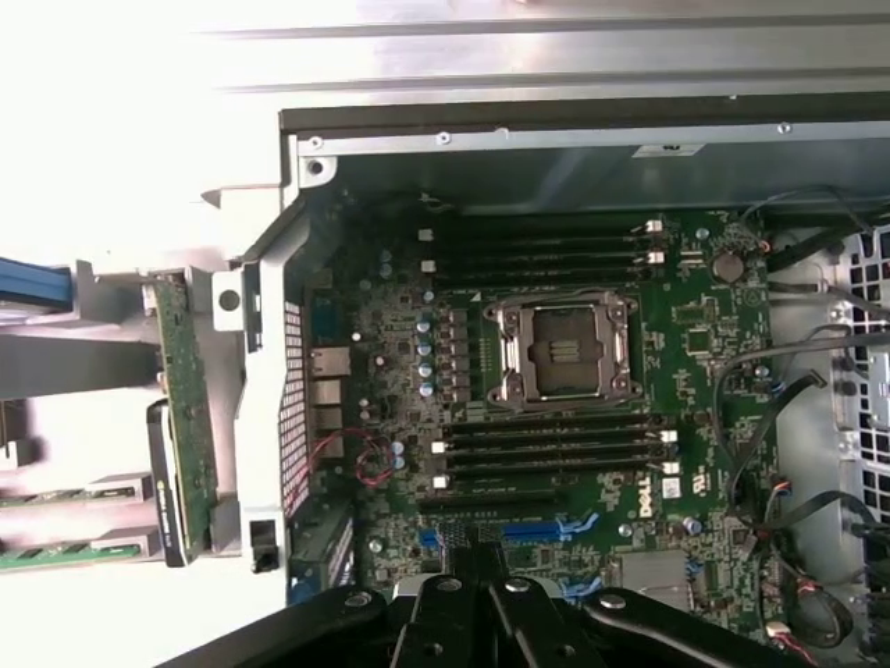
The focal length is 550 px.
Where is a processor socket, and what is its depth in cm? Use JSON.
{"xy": [563, 341], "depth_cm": 35.8}
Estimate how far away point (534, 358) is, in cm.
35.7
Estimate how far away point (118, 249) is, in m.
0.252
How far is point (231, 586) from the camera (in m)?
0.365
